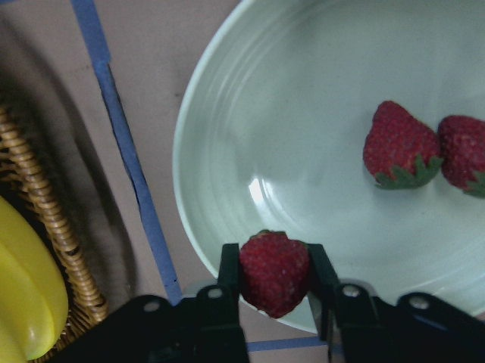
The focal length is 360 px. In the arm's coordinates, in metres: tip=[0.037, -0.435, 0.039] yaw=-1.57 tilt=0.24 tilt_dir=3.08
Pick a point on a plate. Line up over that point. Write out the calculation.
Plate: at (293, 76)
Where the gripper would land: (273, 265)
Gap right in the picture: about 0.009 m
Gap up in the picture: about 0.076 m
Picture right, in the arm's axes = (cos(yaw), sin(yaw)) = (cos(-1.57), sin(-1.57)) = (0.001, -1.000)
Picture up, in the arm's axes = (-sin(yaw), cos(yaw)) = (1.000, 0.001)
Move = gap right * picture right + gap up * picture up = 0.009 * (0.001, -1.000) + 0.076 * (1.000, 0.001) = (0.076, -0.009) m
Goal = tip + move = (0.037, -0.435) + (0.076, -0.009) = (0.113, -0.444) m
Length of the move = sqrt(0.076^2 + (-0.009)^2) = 0.077 m
Lined up before the move (within 0.02 m)? 0.077 >= 0.02, so no
